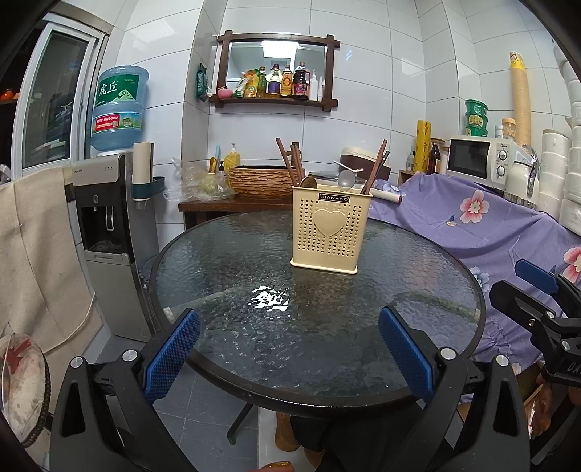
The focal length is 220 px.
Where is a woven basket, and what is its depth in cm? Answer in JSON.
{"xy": [271, 182], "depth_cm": 94.7}
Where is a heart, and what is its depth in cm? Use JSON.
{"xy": [329, 223], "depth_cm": 39.4}
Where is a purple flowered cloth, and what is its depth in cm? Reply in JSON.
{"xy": [481, 228], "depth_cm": 63.8}
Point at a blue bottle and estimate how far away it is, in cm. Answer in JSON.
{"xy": [122, 123], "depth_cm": 61.7}
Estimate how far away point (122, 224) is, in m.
0.714
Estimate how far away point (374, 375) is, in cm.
20.8
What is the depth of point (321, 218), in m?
0.393
